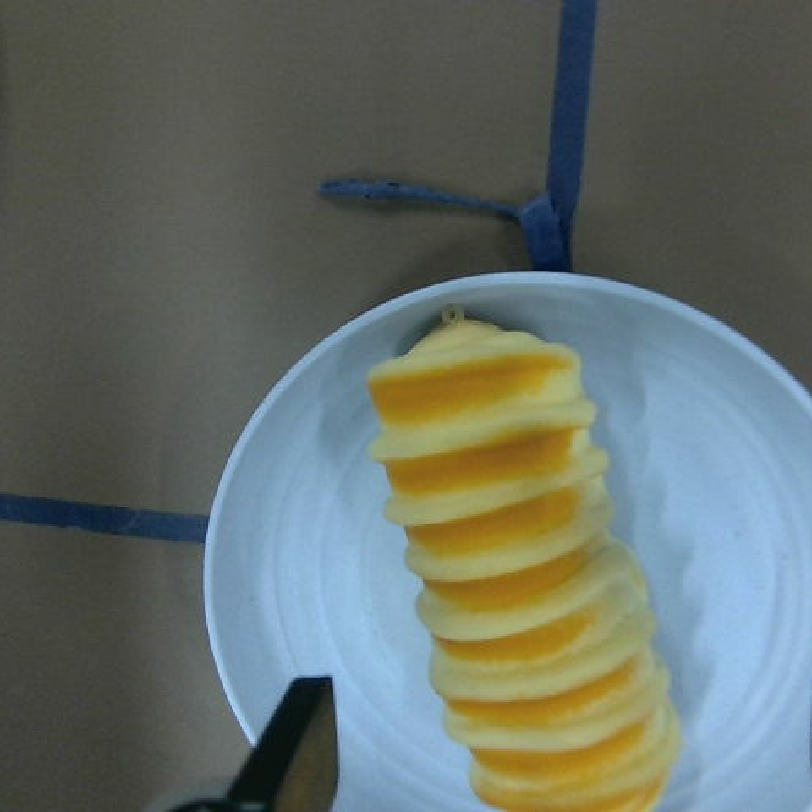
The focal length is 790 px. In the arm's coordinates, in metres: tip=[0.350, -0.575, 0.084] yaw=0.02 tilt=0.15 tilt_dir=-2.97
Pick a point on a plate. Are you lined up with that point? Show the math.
Plate: pixel (746, 506)
Spot straight below the gripper: (582, 602)
Offset right in the image ≈ 0.047 m
Offset up in the image ≈ 0.017 m
Image right, in the arm's axes = (cos(yaw), sin(yaw)) = (cos(0.02), sin(0.02)) = (1.000, 0.020)
Image up, in the arm's axes = (-sin(yaw), cos(yaw)) = (-0.020, 1.000)
Move = offset right × image right + offset up × image up = 0.047 × (1.000, 0.020) + 0.017 × (-0.020, 1.000) = (0.047, 0.018) m
Target = tip + move = (0.350, -0.575) + (0.047, 0.018) = (0.397, -0.557) m
Distance to move = √(0.047² + 0.018²) = 0.050 m
Lined up (within 0.02 m)? 0.050 ≥ 0.02, so no
